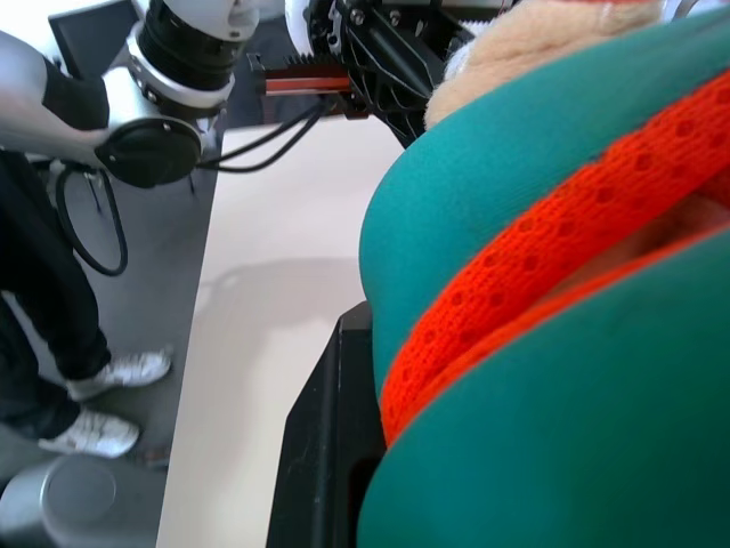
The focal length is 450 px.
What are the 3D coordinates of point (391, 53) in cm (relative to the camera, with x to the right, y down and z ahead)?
(1.0, -6.9, 14.0)

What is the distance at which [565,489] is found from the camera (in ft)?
0.149

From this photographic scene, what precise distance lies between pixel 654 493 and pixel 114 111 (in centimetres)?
31.6

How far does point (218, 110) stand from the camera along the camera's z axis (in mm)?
293

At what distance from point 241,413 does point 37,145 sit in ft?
0.683

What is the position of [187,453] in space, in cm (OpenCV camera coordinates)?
(-10.4, 10.9, 27.2)

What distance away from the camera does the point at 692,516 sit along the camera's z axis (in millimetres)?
42

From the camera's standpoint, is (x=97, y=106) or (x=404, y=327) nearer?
(x=404, y=327)

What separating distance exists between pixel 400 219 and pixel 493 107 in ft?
0.059

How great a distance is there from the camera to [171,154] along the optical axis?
29.3 centimetres

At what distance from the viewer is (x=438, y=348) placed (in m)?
0.056

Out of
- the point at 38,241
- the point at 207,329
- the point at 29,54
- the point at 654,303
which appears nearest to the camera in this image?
the point at 654,303

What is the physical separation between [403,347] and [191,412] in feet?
0.894

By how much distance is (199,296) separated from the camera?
0.376 metres

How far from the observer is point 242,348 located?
32.9 centimetres

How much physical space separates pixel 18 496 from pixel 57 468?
0.091 feet

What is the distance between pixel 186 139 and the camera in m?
0.292

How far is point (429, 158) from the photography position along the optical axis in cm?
5.9

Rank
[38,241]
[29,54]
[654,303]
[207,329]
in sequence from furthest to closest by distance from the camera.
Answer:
[38,241] > [207,329] > [29,54] > [654,303]

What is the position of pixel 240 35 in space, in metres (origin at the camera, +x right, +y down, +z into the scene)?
(-0.065, -0.131, 0.246)

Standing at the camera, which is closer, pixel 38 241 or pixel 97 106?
pixel 97 106

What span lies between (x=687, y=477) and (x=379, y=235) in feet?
0.142

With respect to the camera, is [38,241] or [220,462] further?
[38,241]
